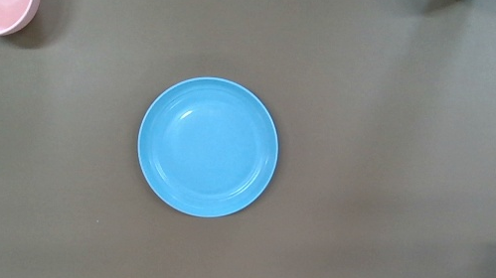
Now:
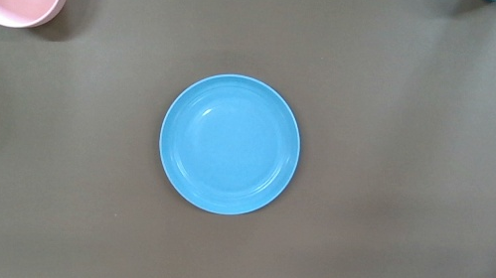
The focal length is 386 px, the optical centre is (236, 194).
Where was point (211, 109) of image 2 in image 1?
[188, 112]
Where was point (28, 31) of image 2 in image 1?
[1, 39]
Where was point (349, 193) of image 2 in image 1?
[329, 191]
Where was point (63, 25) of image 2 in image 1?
[37, 32]
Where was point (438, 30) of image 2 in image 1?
[411, 27]
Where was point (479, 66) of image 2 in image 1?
[453, 61]
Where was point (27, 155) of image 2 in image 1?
[6, 164]
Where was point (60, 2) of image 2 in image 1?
[31, 9]
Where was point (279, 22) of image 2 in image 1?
[253, 23]
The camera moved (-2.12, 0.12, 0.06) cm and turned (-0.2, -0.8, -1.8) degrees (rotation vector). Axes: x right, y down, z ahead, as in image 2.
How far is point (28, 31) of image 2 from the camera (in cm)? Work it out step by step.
In image 1: (1, 39)
Lens distortion: small
Without the rotation = (1, 39) rotated by (0.2, 0.8, 1.8) degrees = (13, 32)
Shift in x = 13 − 28 = -15 px
Pixels from centre = 13 − 236 = -223 px
Depth = (focal length × move right − pixels from centre × move ahead) ÷ shift = (386 × (-2.12) − (-223) × 0.06) ÷ (-15) = (-818.32 − (-13.38)) ÷ (-15) = -804.94 ÷ (-15) = 53.7 cm
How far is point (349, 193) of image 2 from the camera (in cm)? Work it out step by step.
In image 1: (329, 191)
Lens distortion: small
Without the rotation = (329, 191) rotated by (0.2, 0.8, 1.8) degrees = (335, 193)
Shift in x = 335 − 349 = -14 px
Pixels from centre = 335 − 236 = 99 px
Depth = (focal length × move right − pixels from centre × move ahead) ÷ shift = (386 × (-2.12) − 99 × 0.06) ÷ (-14) = (-818.32 − 5.94) ÷ (-14) = -824.26 ÷ (-14) = 58.9 cm
